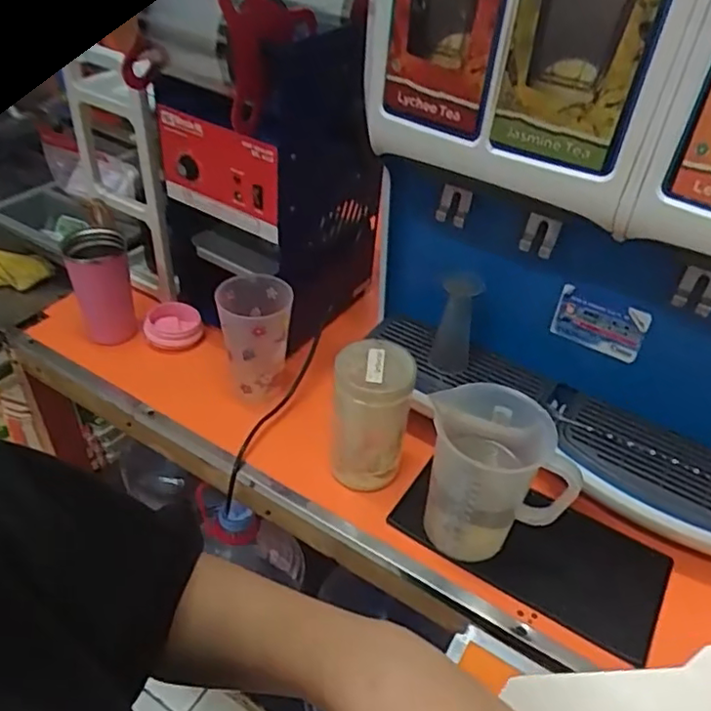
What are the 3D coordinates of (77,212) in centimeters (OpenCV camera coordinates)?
(-49.0, -25.2, 109.2)

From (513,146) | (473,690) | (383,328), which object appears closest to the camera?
(473,690)

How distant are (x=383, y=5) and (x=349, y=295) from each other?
0.511 meters

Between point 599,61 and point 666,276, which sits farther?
point 666,276

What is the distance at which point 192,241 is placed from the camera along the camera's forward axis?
87.3 cm

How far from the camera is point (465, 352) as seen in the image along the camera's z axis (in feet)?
2.610

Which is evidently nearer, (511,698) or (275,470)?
(511,698)

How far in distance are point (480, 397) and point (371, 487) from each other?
0.594 ft

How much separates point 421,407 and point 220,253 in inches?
14.51

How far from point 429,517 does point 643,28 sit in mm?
517

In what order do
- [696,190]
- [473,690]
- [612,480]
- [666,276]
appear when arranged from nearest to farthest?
[473,690]
[696,190]
[666,276]
[612,480]

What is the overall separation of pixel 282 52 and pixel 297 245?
0.247 m

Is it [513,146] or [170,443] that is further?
[170,443]

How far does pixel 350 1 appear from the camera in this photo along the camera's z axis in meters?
0.694

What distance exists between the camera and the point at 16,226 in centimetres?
102.8

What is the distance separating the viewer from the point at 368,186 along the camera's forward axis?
2.908 feet

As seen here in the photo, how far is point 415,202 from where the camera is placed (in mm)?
718

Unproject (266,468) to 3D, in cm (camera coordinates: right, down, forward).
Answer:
(-11.4, 14.4, 79.0)

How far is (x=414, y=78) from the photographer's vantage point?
22.36 inches

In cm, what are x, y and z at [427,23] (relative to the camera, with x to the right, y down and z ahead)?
(6.3, -29.2, 54.6)

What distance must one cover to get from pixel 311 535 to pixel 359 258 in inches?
17.81

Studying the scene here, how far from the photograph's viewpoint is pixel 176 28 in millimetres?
639

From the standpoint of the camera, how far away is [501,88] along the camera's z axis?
0.532 m
